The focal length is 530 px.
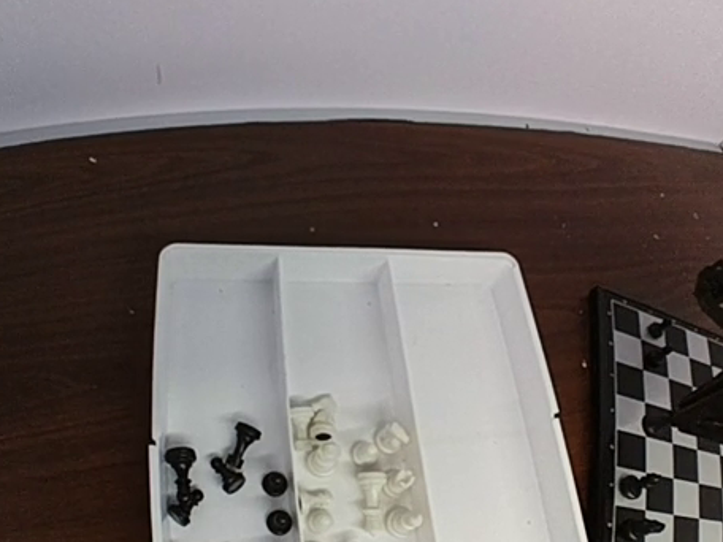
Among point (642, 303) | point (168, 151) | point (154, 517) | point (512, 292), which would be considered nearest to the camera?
point (154, 517)

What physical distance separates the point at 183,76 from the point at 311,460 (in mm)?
359

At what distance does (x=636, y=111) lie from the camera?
66.0cm

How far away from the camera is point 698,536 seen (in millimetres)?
338

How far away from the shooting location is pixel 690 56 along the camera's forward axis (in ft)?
1.900

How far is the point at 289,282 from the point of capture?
0.396 metres

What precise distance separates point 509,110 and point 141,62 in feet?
1.364

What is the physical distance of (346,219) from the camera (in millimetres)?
449

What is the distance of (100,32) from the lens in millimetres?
395

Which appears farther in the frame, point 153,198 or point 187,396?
point 153,198

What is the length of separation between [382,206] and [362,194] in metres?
0.022

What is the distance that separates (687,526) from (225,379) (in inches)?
14.94

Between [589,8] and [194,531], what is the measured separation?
0.599 meters

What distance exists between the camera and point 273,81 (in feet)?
1.637

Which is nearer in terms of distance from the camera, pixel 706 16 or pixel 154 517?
pixel 154 517

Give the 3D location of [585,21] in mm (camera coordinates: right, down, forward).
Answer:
(241, -281, 512)

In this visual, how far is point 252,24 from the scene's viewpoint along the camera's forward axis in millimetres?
438

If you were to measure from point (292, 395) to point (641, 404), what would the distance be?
28.7 centimetres

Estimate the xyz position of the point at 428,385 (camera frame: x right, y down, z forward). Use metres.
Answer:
(0.049, 0.083, 0.378)

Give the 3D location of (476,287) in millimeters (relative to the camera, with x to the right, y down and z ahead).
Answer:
(95, 13, 434)

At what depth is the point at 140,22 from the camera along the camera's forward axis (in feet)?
1.318

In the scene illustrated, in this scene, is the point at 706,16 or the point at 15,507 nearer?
the point at 15,507

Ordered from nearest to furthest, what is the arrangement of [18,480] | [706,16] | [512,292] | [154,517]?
[154,517]
[18,480]
[512,292]
[706,16]
